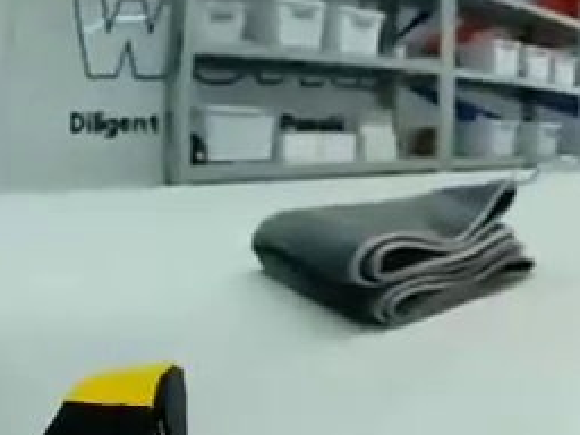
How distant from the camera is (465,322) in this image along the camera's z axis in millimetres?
289

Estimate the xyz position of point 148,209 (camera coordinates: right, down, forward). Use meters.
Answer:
(-0.239, -0.008, 0.779)

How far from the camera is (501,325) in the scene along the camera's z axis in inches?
11.00

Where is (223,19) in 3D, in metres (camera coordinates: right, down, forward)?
(-0.388, -0.966, 2.283)

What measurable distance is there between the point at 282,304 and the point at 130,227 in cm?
34.9

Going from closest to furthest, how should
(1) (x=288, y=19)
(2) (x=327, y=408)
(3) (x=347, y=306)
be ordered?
(2) (x=327, y=408) < (3) (x=347, y=306) < (1) (x=288, y=19)

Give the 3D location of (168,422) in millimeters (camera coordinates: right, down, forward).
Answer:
(-32, 47, 104)

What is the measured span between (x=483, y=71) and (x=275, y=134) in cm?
150.2

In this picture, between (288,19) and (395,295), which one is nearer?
(395,295)

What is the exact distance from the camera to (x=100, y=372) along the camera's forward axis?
0.24m

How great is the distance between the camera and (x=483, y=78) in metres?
2.86

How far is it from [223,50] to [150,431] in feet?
7.42

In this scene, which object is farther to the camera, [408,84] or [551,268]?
[408,84]

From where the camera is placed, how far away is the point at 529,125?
10.649 feet

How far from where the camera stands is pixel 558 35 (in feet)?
11.71

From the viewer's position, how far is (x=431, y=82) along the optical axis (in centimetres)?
330.1

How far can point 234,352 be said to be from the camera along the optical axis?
27.2 centimetres

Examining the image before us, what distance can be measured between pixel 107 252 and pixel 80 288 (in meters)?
0.12

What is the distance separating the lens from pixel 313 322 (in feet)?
1.03

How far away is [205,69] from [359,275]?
268.7 cm

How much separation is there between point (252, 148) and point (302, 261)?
229.4 centimetres

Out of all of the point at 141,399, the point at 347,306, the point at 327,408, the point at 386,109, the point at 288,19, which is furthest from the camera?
the point at 386,109

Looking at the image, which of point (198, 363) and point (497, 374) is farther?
point (198, 363)
